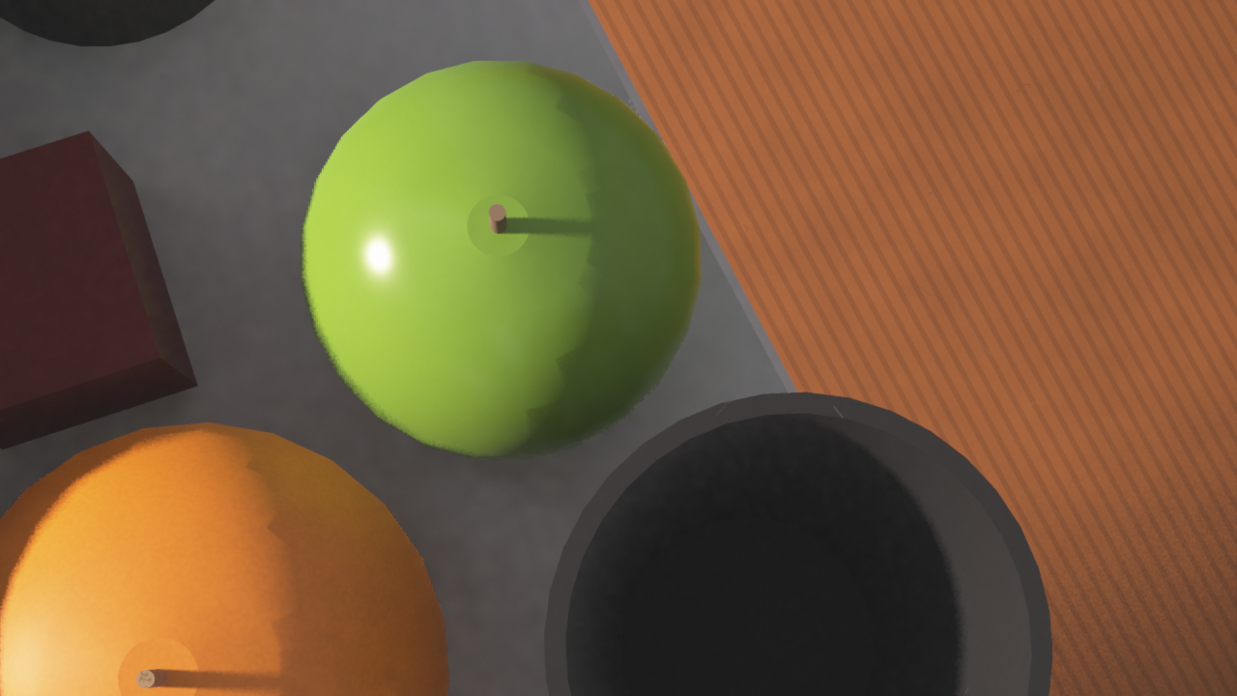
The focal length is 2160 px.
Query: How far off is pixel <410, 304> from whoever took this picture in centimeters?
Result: Somewhere near 32.7 centimetres.
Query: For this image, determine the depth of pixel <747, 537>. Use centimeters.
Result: The camera is 37.7 centimetres from pixel <747, 537>.
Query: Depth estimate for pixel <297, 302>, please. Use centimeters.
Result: Close to 38.4 centimetres.
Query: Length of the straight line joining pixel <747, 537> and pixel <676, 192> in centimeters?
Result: Looks like 6.8 centimetres.
